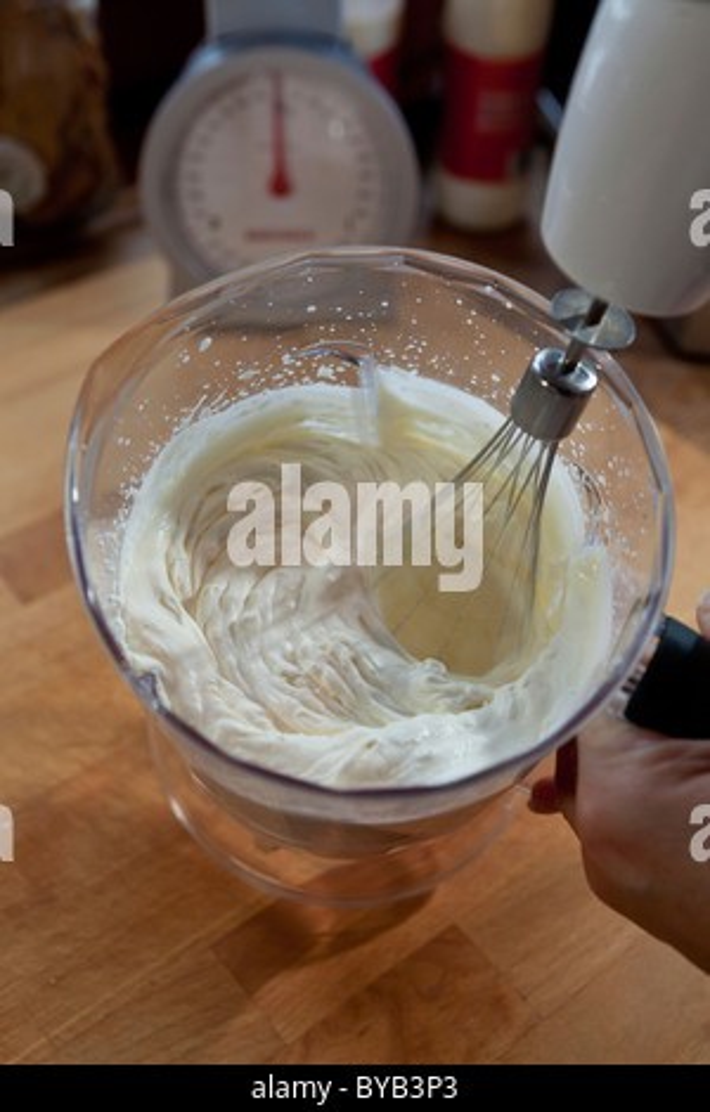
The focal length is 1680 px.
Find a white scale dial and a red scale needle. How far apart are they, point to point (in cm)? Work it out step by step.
White scale dial: at (278, 162), depth ≈ 85.2 cm
Red scale needle: at (280, 143), depth ≈ 84.3 cm
Gap across the image ≈ 0.8 cm
Depth gap = 85.2 - 84.3 = 0.9 cm
Total distance = √(gap across the image² + depth gap²) = √(0.8² + 0.9²) = 1.2 cm
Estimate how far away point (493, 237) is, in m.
0.959
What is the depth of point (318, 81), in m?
0.820
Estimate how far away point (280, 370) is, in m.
0.711
